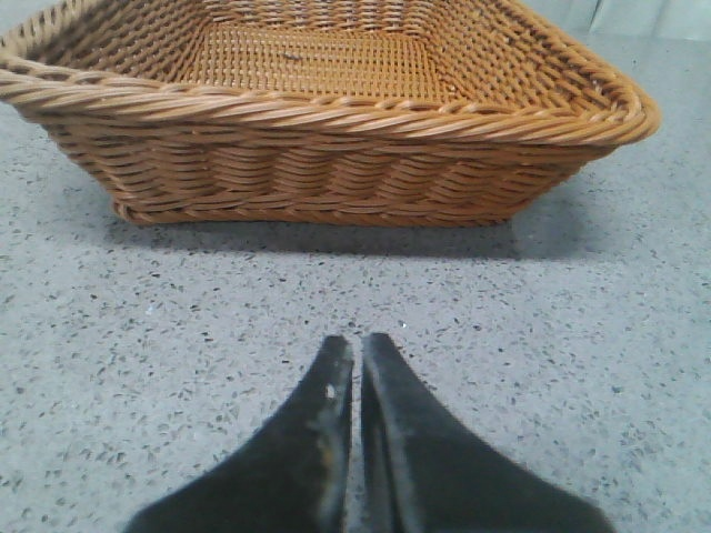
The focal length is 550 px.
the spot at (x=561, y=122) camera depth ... 7 in
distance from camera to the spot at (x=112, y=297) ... 7 in
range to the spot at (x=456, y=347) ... 7 in
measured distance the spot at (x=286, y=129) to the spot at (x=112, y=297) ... 3 in
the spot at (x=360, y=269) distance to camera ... 8 in
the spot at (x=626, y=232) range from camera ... 10 in
